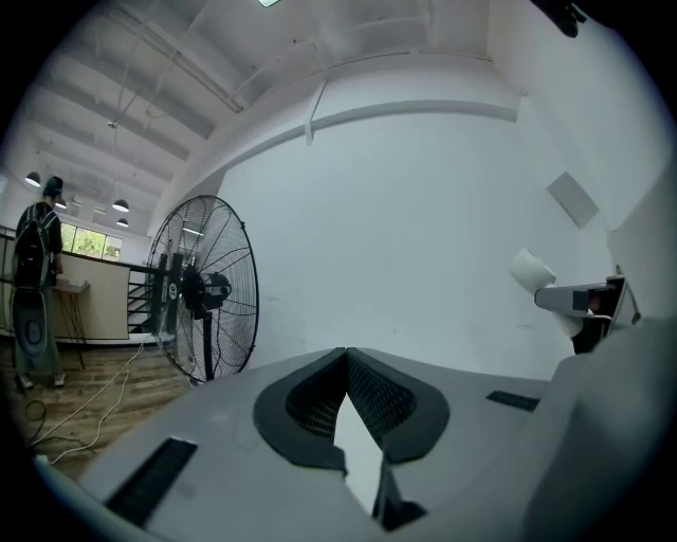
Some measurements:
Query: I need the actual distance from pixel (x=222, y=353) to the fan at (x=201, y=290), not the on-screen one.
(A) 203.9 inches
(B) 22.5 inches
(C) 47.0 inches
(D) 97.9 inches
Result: B
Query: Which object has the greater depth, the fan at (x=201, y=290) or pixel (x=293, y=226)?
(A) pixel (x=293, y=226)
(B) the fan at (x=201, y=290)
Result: A
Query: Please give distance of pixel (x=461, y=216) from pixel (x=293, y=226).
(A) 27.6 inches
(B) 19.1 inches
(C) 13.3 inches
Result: A
